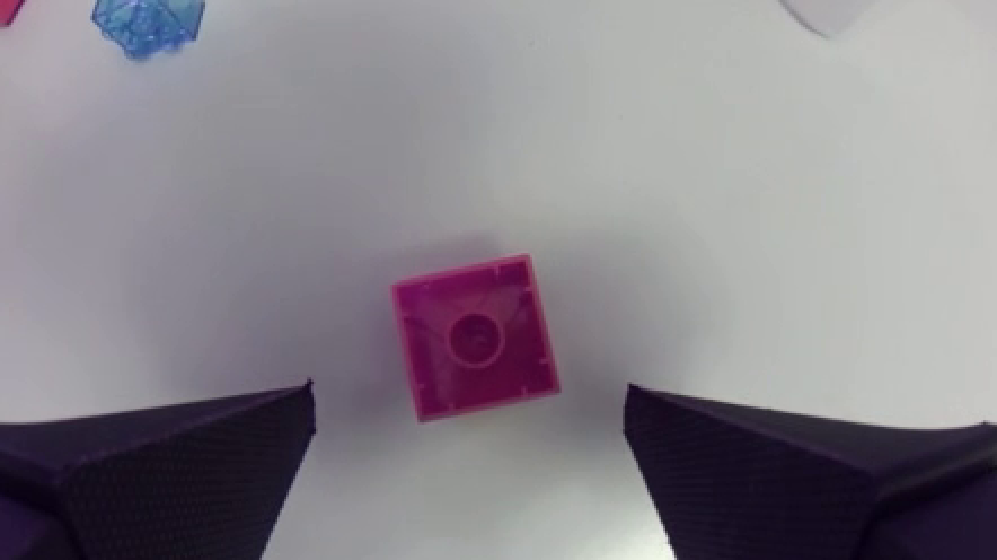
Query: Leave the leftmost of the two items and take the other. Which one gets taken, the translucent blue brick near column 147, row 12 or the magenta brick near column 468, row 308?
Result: The magenta brick
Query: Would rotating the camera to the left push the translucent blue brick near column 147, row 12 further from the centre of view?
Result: No
